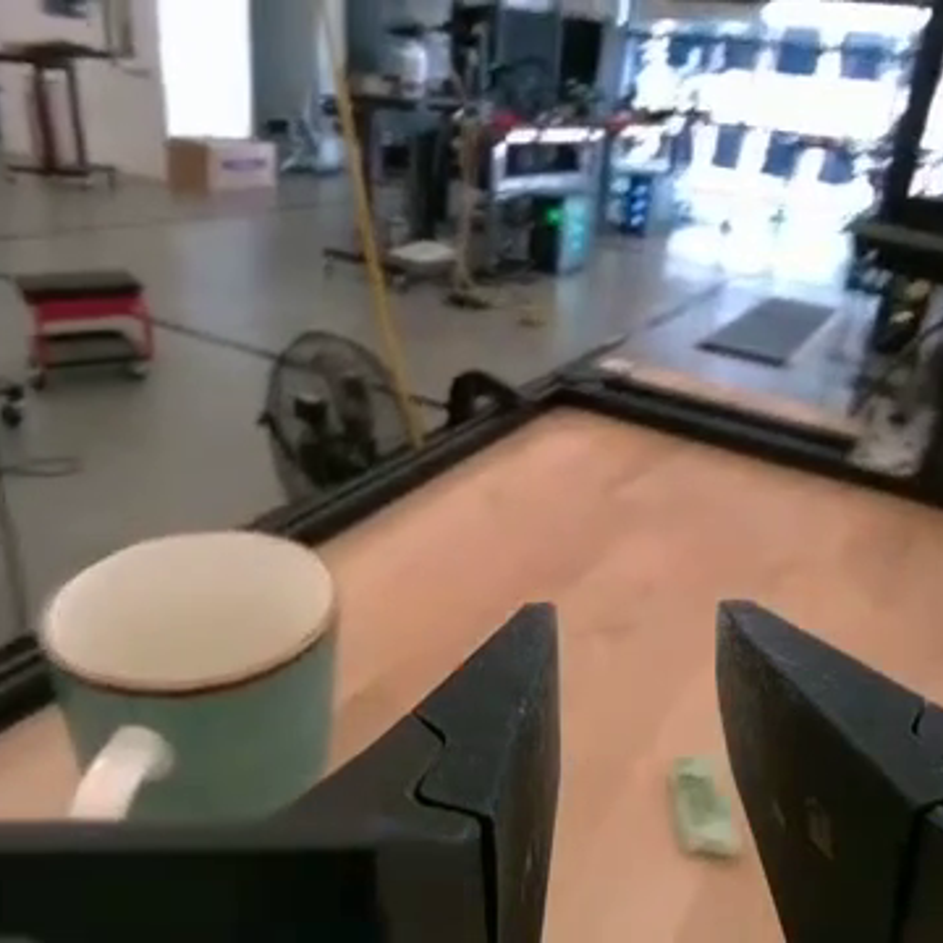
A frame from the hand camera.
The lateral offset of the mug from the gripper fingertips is 5.0 inches left.
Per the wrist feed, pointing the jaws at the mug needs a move down.
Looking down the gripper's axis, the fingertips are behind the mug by 5.5 inches.
